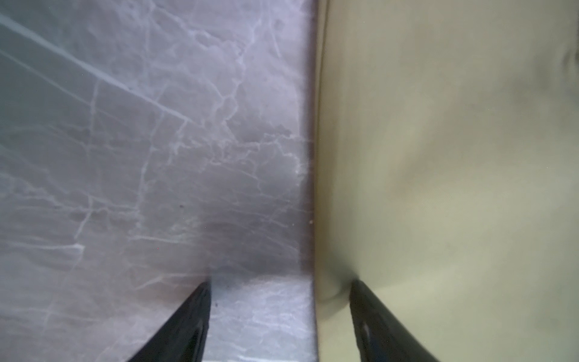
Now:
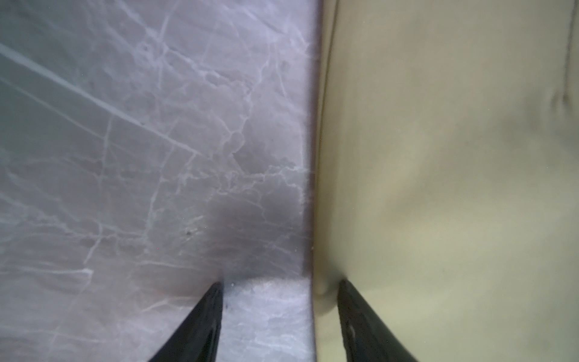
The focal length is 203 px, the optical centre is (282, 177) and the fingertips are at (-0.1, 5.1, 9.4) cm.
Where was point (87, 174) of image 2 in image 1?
[74, 143]
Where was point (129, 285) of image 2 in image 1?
[122, 261]
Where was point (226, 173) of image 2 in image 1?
[219, 142]
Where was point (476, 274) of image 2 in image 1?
[479, 248]
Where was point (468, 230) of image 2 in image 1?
[472, 200]
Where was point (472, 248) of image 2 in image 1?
[476, 219]
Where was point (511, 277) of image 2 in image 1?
[515, 250]
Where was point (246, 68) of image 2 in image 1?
[238, 27]
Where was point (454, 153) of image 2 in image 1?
[458, 117]
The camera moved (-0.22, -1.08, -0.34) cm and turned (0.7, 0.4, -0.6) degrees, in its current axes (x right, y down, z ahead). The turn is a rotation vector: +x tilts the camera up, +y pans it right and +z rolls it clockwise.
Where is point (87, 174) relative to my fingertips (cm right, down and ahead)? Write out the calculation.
Same point in image 1: (74, 143)
Lens distortion: small
Corrected for the turn = (74, 143) rotated by (-0.7, -0.4, 0.6) degrees = (72, 143)
Disparity in y = 143 - 174 = -31 px
Pixels from centre = 143 - 177 = -34 px
Depth = (focal length * move down - pixels from centre * move ahead) / disparity = (203 * (-1.08) - (-34) * (-0.34)) / (-31) = (-219.24 - 11.56) / (-31) = -230.8 / (-31) = 7.4 cm
Right of the camera = (x - centre x) * depth / focal length = (87 - 282) * 7.4 / 203 = -7.1 cm
Down from the camera = (y - centre y) * depth / focal length = (174 - 177) * 7.4 / 203 = -0.1 cm
From the fingertips = (right, down, depth) - fingertips = (-7.1, -0.1, 7.4) - (-0.1, 5.1, 9.4) = (-7.0, -5.2, -2.0) cm
Between the fingers? no
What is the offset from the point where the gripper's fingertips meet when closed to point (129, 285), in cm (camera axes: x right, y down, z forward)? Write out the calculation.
Same point in image 1: (122, 261)
Lens distortion: small
Corrected for the turn = (122, 261) rotated by (-0.7, -0.4, 0.6) degrees = (118, 263)
Disparity in y = 263 - 285 = -22 px
Pixels from centre = 263 - 177 = 86 px
Depth = (focal length * move down - pixels from centre * move ahead) / disparity = (203 * (-1.08) - 86 * (-0.34)) / (-22) = (-219.24 - (-29.24)) / (-22) = -190 / (-22) = 8.6 cm
Right of the camera ≈ -6.5 cm
Down from the camera ≈ 4.3 cm
From the fingertips = (right, down, depth) - fingertips = (-6.5, 4.3, 8.6) - (-0.1, 5.1, 9.4) = (-6.4, -0.8, -0.8) cm
Between the fingers? no
